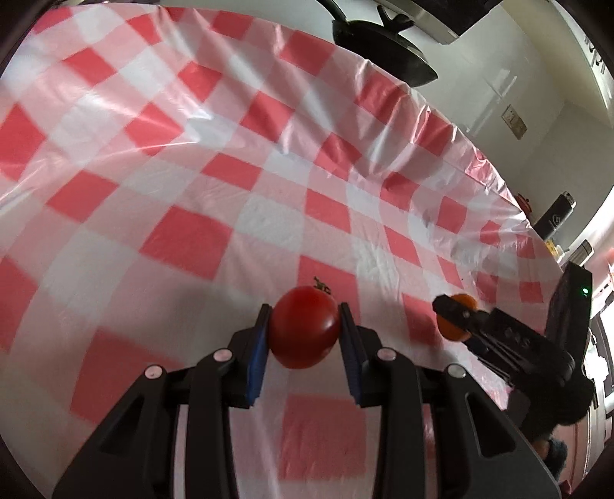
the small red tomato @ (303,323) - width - 0.032m
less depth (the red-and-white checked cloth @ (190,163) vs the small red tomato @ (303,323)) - the small red tomato
